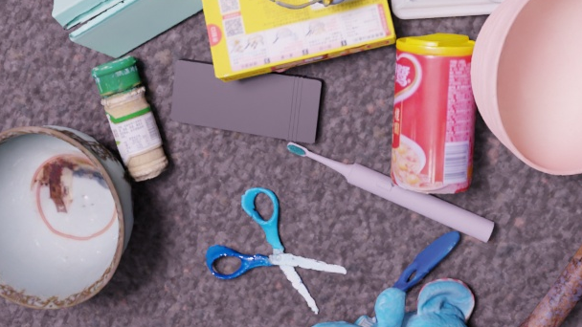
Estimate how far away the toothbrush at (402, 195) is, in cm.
75.5
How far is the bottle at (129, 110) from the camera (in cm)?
78.8
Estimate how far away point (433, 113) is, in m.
0.681
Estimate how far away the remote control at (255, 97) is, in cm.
77.6
